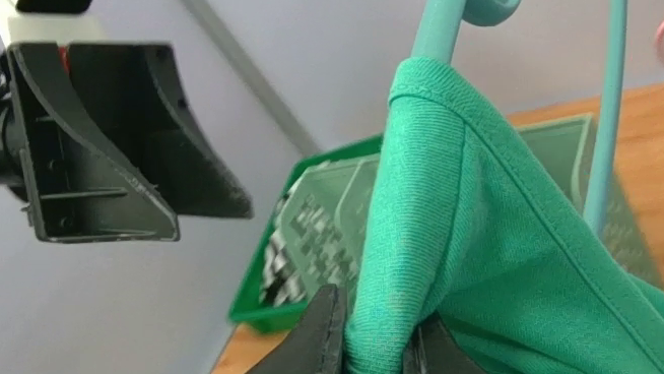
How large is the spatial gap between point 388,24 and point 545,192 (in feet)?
3.219

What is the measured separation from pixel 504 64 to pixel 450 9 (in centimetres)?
94.7

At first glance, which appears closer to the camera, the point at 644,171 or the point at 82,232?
the point at 82,232

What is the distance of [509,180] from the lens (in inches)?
5.08

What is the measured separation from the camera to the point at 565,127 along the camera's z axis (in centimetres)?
54.8

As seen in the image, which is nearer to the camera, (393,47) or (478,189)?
(478,189)

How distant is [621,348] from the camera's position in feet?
0.454

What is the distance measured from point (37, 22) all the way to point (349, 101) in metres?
0.904

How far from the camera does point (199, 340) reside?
3.689ft

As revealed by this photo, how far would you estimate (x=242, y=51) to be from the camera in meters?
1.252

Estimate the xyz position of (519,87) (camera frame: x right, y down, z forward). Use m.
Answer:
(0.308, -0.162, 1.057)

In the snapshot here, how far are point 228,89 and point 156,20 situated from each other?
0.180m

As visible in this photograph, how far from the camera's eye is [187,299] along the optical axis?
112.1cm

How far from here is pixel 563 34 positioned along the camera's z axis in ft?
3.134

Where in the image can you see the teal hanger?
(615, 48)

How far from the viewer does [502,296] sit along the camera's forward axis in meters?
0.138

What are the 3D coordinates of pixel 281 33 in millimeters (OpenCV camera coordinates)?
(-86, -273, 1188)

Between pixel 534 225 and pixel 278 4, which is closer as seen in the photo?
pixel 534 225
